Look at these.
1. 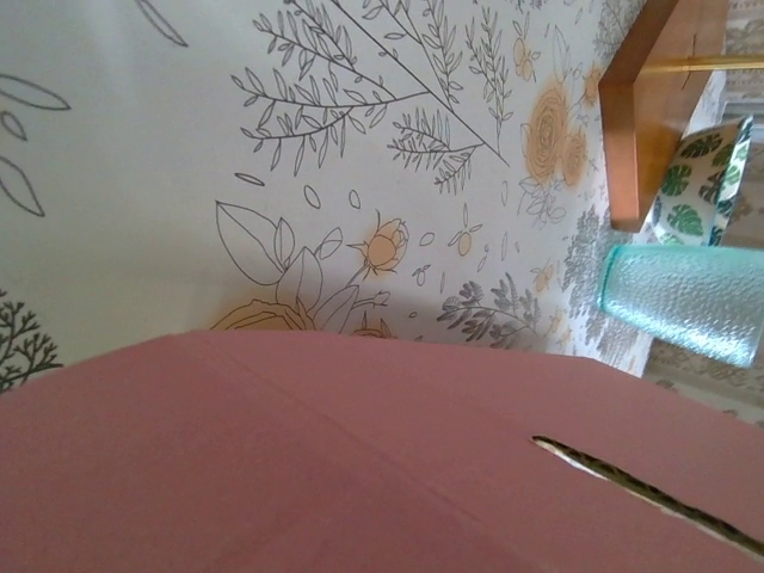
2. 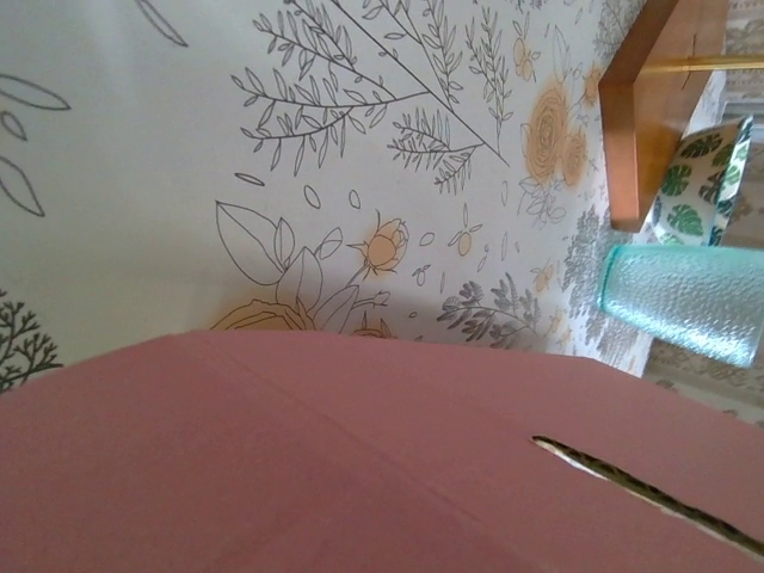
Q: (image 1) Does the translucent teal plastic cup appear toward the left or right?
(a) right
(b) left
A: a
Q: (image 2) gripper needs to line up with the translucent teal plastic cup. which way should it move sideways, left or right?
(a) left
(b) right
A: b
